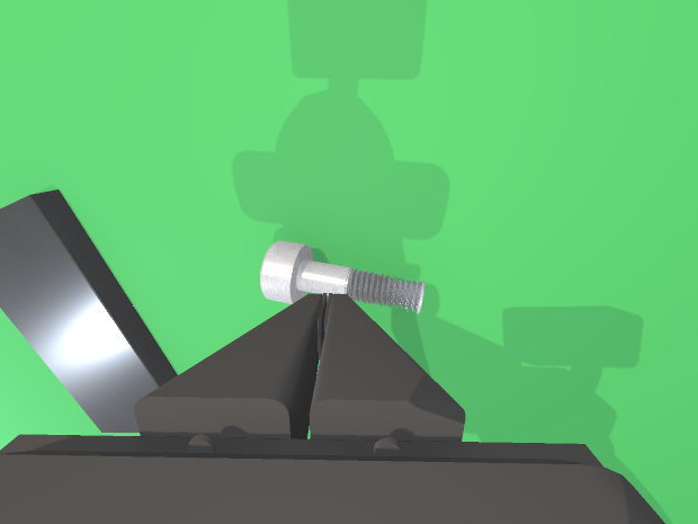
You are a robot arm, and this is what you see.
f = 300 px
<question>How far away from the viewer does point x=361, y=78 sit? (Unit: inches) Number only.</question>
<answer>6.1</answer>
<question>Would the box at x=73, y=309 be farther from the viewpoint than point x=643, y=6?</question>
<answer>Yep</answer>
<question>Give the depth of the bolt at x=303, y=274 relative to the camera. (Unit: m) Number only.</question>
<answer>0.180</answer>
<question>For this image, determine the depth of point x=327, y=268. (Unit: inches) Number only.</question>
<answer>7.1</answer>
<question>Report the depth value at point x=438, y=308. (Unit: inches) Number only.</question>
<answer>7.8</answer>
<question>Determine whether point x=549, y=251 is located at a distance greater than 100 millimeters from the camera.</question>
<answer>Yep</answer>
